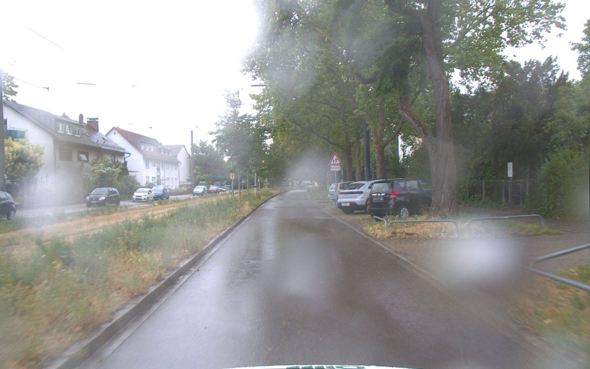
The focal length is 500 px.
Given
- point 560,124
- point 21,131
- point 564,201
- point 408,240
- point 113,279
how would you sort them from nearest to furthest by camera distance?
point 113,279 → point 408,240 → point 564,201 → point 560,124 → point 21,131

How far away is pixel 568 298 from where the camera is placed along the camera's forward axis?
19.3 ft

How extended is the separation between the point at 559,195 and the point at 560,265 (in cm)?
960

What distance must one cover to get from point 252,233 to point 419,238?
5298 mm

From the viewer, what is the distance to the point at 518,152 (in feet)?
66.2

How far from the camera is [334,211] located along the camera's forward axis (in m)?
27.0

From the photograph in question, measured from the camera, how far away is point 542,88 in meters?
22.5

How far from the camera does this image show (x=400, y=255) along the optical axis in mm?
10790

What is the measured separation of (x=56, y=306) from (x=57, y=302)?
0.05m

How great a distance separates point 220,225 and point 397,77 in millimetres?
8222

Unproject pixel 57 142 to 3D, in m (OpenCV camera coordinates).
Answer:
(-25.92, -3.95, 53.16)

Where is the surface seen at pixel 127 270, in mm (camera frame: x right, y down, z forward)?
(-2696, 1324, 7768)

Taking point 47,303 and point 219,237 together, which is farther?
point 219,237

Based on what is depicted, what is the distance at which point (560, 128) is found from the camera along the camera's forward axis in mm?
18614

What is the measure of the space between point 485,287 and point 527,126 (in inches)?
565

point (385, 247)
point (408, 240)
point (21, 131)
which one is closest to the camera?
point (385, 247)

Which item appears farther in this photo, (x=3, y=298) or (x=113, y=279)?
(x=113, y=279)

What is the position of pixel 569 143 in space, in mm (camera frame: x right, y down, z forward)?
(10852, -1450, 19962)

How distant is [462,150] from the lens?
84.6ft

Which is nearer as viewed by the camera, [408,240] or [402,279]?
[402,279]

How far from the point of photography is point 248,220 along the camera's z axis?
21.4m

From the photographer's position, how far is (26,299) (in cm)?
559

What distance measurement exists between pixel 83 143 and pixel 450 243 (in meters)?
54.6
